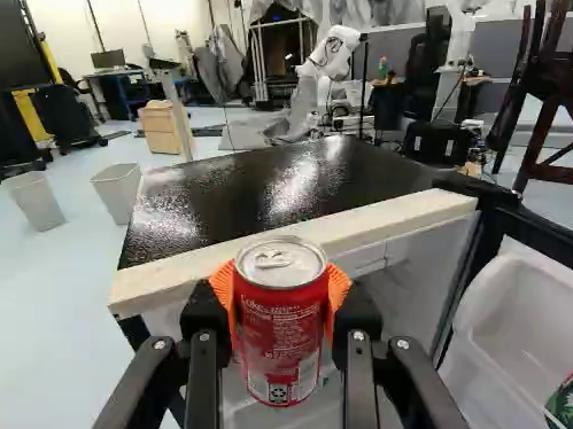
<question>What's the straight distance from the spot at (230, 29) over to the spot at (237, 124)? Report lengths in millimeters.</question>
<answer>Roughly 4966mm.</answer>
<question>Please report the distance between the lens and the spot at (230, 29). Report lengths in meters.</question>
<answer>Roughly 7.634m from the viewpoint.</answer>
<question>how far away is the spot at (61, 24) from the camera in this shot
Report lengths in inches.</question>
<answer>I'd say 199.7in.</answer>
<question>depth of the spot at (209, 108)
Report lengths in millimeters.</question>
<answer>The depth is 6597mm.</answer>
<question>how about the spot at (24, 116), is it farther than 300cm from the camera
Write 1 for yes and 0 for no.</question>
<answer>1</answer>
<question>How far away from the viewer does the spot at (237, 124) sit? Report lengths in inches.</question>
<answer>It's about 172.0in away.</answer>
